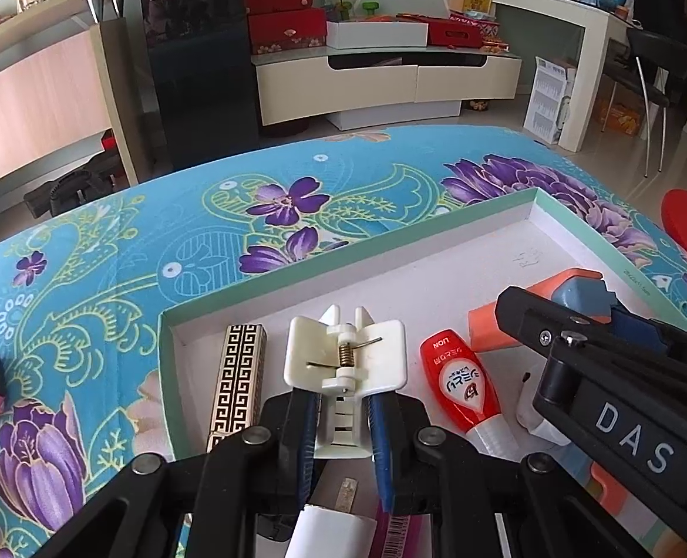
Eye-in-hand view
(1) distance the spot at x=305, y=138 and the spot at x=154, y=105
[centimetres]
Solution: Measured in 3D, the distance from the spot at x=305, y=138 to the spot at x=154, y=105 is 63 cm.
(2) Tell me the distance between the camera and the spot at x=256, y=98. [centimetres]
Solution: Relative to the camera, the spot at x=256, y=98 sits at a depth of 108 cm.
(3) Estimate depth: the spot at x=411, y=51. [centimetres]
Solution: Measured from the camera, the spot at x=411, y=51 is 121 cm away.
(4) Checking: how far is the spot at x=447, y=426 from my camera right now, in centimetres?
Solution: Relative to the camera, the spot at x=447, y=426 sits at a depth of 16 cm.
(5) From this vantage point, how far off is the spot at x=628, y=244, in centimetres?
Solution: The distance between the lens and the spot at x=628, y=244 is 25 cm.
